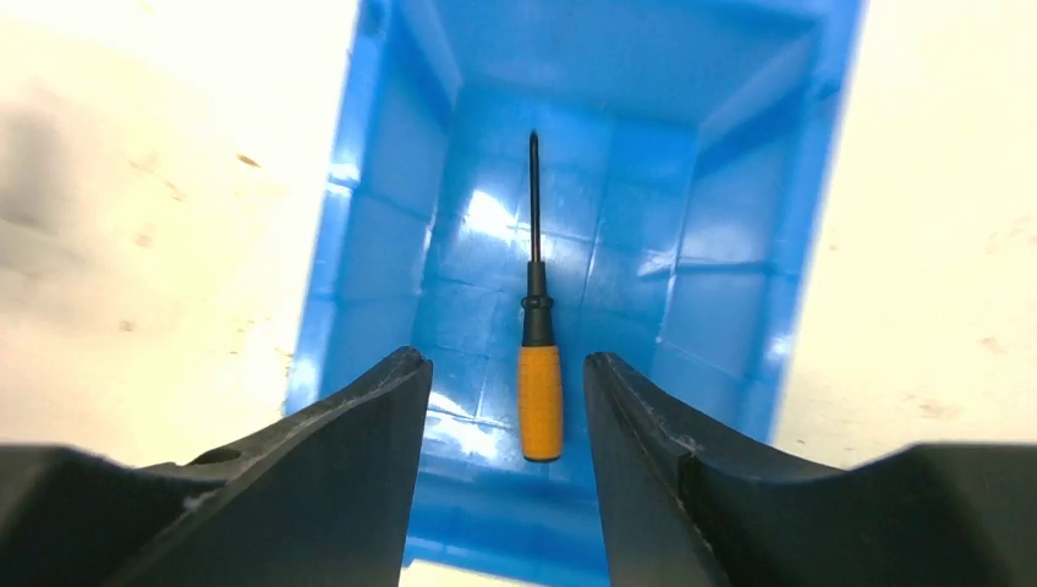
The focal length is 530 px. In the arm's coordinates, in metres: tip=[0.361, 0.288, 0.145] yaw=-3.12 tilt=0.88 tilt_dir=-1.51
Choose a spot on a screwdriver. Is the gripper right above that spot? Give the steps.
Screwdriver: at (538, 355)
Where the gripper would land: (518, 330)
Gap right in the picture ≈ 0.010 m
Gap up in the picture ≈ -0.010 m
Picture right, in the arm's axes = (cos(yaw), sin(yaw)) = (cos(-3.12), sin(-3.12)) = (-1.000, -0.022)
Picture up, in the arm's axes = (-sin(yaw), cos(yaw)) = (0.022, -1.000)
Move = gap right * picture right + gap up * picture up = 0.010 * (-1.000, -0.022) + (-0.010) * (0.022, -1.000) = (-0.010, 0.010) m
New position = tip + move = (0.361, 0.288) + (-0.010, 0.010) = (0.351, 0.298) m
Distance to move = sqrt((-0.010)^2 + 0.010^2) = 0.014 m
Lined up (within 0.02 m)? 0.014 < 0.02, so yes
